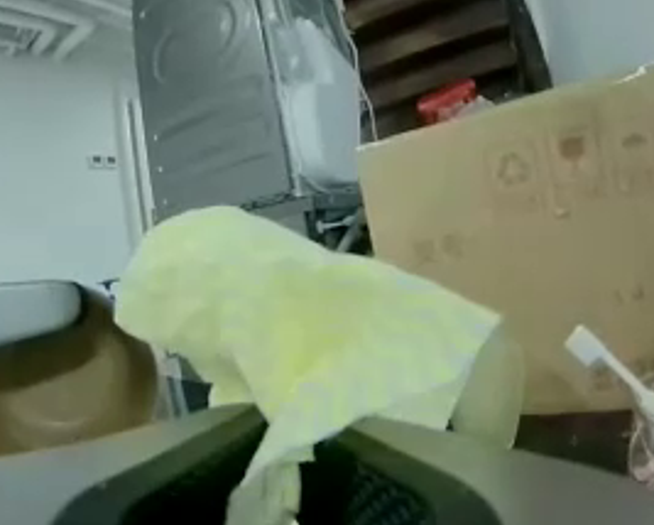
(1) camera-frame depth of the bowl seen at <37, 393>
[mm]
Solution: 170
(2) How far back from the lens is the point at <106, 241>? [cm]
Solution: 221
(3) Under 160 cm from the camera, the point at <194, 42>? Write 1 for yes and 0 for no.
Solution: 1
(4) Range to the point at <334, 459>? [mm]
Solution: 89
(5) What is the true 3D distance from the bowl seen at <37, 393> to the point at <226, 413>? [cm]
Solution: 16
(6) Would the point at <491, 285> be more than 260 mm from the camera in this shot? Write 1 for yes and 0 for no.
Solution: 1
